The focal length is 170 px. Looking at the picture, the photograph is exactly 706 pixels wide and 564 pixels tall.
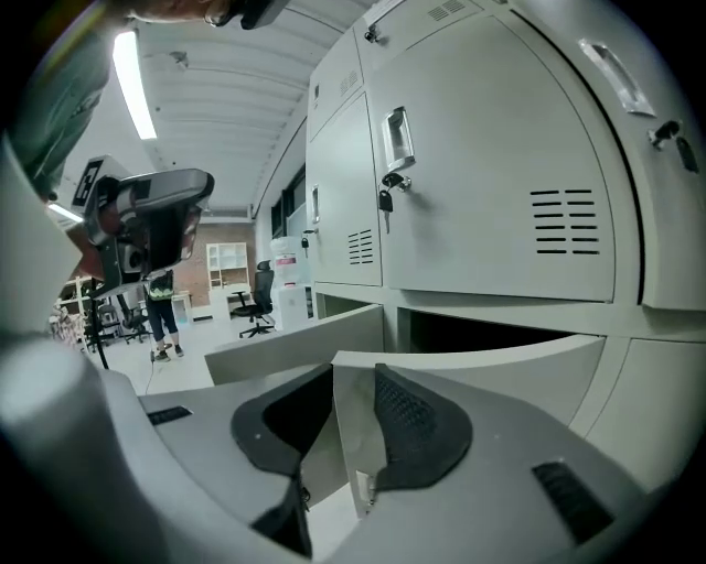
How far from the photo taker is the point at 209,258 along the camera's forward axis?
10.771 feet

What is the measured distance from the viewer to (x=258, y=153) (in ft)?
6.46

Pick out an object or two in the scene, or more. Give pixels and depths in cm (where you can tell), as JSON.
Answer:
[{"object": "standing person", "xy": [163, 314]}, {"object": "low open locker door", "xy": [351, 431]}, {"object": "office chair", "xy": [261, 292], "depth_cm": 239.2}]

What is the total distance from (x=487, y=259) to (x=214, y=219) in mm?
5081

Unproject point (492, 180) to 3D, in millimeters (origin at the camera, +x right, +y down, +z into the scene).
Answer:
(141, -106, 126)

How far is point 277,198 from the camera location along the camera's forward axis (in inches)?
123.61

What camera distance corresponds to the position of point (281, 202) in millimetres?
2815

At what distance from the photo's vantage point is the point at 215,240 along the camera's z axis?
3.41 meters

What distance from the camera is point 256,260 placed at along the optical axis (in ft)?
13.27

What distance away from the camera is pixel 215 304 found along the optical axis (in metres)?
3.27

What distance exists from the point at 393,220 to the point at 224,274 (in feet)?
15.46

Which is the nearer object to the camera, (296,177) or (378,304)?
(378,304)

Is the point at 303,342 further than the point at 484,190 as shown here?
Yes

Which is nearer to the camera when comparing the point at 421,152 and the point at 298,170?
the point at 421,152

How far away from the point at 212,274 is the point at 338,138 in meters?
4.63

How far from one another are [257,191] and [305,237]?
149.97 inches

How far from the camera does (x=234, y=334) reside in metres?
2.49

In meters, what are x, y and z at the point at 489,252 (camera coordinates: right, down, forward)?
(0.135, -0.030, 0.141)
